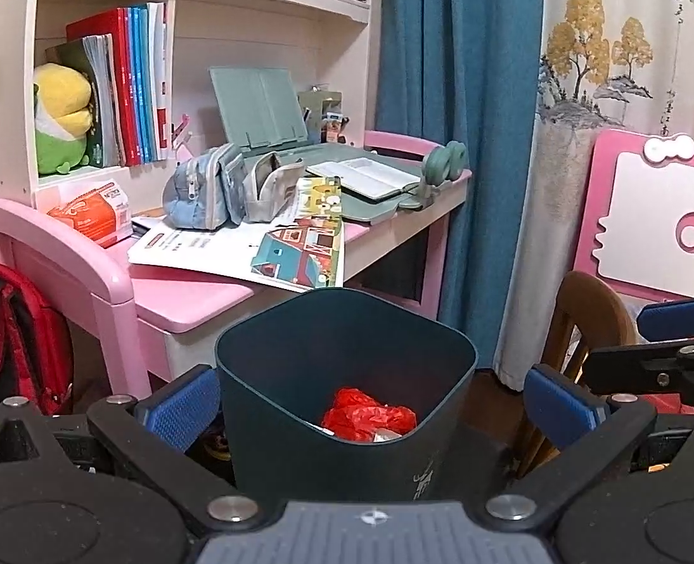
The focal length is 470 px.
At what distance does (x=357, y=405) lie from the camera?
52.8cm

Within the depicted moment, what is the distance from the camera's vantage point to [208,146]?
112.3cm

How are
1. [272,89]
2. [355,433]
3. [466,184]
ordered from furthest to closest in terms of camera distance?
[466,184] > [272,89] > [355,433]

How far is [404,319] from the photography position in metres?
0.540

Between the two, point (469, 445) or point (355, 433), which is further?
point (469, 445)

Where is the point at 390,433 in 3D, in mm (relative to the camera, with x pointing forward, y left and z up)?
(487, -44, -162)

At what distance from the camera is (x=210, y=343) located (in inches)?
21.22

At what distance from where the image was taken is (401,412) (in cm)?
53.6

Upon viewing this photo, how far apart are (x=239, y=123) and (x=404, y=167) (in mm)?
423

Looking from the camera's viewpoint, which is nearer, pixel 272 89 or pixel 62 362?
pixel 62 362

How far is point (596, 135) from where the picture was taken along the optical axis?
3.718 ft

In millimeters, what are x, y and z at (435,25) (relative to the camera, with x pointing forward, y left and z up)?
(1253, -257, 766)

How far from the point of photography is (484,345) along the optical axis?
157.5 cm

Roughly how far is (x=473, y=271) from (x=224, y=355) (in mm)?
1181

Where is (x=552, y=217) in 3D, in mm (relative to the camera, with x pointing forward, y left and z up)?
(1249, -583, 180)

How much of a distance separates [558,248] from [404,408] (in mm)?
930

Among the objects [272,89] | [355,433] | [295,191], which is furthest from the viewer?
[272,89]

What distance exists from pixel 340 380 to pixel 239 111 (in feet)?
2.369

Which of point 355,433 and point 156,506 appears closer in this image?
point 156,506

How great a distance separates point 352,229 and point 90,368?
2.331 feet

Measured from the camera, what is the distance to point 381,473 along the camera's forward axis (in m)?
0.364

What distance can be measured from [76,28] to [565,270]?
1.362 m

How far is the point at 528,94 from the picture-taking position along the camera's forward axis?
1.193m
